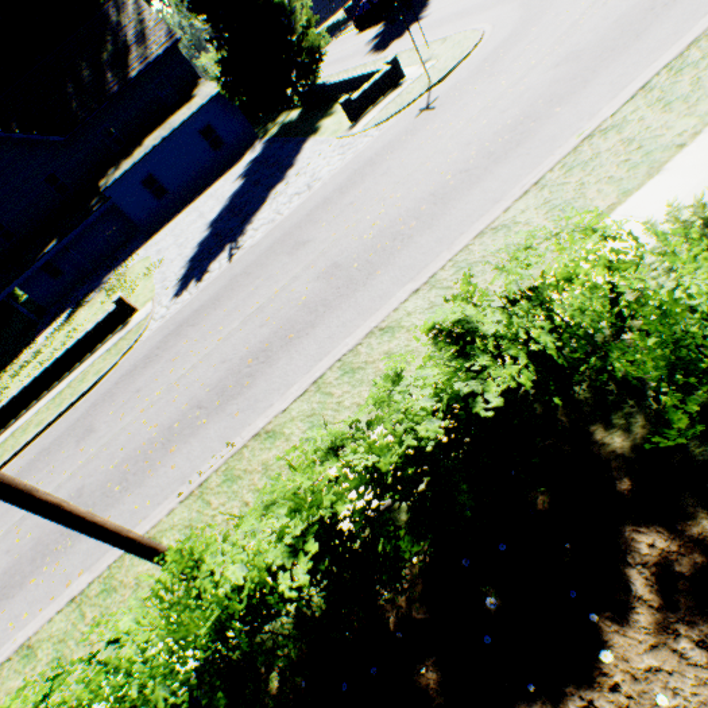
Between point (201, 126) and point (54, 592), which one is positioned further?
point (201, 126)

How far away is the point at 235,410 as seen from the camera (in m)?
8.75

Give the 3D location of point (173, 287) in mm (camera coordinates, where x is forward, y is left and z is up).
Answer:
(17351, 7077, 2549)

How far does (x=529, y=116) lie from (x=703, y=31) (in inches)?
125

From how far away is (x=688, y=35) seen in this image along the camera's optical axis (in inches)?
333

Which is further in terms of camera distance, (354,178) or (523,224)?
(354,178)

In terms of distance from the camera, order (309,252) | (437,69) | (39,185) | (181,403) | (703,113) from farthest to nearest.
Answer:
(39,185) > (437,69) > (309,252) > (181,403) > (703,113)

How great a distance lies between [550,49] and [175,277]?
15169mm

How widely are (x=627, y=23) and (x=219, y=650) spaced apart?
14393mm

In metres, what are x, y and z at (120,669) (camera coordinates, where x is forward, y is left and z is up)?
(3.38, 1.85, -2.51)

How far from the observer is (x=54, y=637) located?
7.03 metres

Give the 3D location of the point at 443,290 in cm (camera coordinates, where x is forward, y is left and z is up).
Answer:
(730, -151, 105)

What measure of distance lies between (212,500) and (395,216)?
24.3 feet

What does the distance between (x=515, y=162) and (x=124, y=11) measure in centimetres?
3640

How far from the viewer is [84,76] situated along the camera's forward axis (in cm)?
3135

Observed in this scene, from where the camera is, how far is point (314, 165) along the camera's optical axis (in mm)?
17520

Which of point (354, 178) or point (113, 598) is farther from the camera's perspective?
point (354, 178)

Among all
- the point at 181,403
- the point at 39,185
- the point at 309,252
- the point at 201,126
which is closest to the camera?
the point at 181,403

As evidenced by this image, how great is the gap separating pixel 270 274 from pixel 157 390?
440 cm

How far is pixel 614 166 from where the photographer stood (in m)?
6.92

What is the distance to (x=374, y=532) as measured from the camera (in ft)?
12.4

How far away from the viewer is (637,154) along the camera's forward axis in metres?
6.79

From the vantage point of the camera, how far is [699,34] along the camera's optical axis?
26.4 feet
